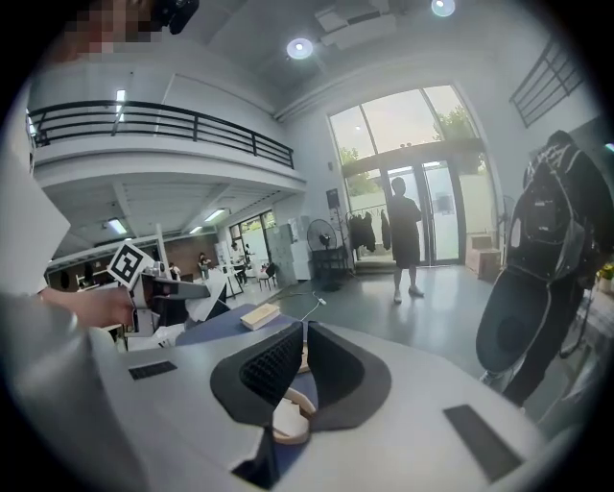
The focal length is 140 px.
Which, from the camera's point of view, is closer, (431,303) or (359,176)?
(431,303)

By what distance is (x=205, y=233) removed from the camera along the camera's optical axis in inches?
198.08

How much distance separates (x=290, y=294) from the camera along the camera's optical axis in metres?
3.059

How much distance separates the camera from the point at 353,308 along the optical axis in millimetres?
2055

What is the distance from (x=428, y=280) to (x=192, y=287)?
10.653ft

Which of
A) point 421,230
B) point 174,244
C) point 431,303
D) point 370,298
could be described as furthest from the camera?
point 174,244

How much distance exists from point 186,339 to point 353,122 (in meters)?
4.922

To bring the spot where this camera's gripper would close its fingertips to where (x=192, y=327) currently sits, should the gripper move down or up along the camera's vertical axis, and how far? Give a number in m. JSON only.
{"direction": "down", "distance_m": 0.613}

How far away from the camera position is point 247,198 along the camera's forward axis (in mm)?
4007

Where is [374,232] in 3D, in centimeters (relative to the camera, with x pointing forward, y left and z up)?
(318.3, -157.6, 37.8)

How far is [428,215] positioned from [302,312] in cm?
327.0

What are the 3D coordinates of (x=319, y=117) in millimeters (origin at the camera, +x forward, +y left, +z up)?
(3150, -353, 3557)

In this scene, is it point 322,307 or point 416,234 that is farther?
point 322,307

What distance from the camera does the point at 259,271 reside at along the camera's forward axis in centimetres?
478.6

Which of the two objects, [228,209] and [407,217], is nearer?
[407,217]

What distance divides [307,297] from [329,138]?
382.9cm

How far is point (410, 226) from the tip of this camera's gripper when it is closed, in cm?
222.8

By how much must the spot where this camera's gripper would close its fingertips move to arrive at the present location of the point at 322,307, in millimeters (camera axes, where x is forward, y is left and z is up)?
(2185, -269, -918)

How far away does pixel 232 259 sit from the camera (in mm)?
4882

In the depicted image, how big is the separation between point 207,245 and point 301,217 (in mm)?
4033

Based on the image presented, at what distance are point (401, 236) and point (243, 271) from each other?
15.944 ft

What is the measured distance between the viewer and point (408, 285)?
2.275m

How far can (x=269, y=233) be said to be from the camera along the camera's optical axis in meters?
4.175

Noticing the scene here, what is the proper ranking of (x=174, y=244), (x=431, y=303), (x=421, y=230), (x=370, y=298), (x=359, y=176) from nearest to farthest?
(x=431, y=303) < (x=370, y=298) < (x=421, y=230) < (x=359, y=176) < (x=174, y=244)

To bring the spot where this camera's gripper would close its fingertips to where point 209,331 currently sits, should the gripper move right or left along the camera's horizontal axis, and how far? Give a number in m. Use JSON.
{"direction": "left", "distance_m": 0.633}

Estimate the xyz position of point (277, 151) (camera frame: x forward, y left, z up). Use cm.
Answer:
(326.8, 74.8, 248.2)

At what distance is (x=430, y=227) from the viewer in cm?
261.0
